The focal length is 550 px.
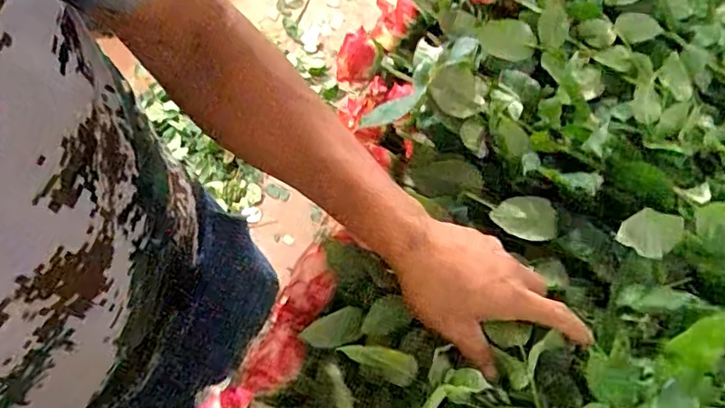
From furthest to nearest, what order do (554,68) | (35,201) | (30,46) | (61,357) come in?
(554,68) > (61,357) > (35,201) > (30,46)

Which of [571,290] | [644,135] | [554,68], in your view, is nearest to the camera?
[571,290]

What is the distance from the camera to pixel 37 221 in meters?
0.277

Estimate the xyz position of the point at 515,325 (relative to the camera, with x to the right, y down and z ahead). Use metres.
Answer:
(0.116, 0.092, 0.417)

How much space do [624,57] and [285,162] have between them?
38.1 cm

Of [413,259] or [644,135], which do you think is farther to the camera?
[644,135]

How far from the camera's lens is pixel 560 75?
2.003 ft

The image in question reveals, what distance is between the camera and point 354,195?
39.5 cm

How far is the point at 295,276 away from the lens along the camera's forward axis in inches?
17.66

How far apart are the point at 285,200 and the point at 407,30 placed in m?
0.889

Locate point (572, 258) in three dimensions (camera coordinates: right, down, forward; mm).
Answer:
(182, 47, 476)

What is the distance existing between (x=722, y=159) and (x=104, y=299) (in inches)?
22.59

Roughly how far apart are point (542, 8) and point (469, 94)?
0.178 metres

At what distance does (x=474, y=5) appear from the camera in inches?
25.29

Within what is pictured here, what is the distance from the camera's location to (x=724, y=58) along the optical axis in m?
0.574

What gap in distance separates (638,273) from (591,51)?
253 mm

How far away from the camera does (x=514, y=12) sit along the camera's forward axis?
2.050ft

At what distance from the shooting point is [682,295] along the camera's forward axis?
45.5cm

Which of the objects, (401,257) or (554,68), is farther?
(554,68)

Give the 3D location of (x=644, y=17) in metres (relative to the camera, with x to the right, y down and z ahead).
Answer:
(0.294, -0.195, 0.573)

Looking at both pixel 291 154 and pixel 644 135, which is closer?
pixel 291 154

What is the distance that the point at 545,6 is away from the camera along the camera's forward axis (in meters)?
0.608

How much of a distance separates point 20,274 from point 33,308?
0.098 ft
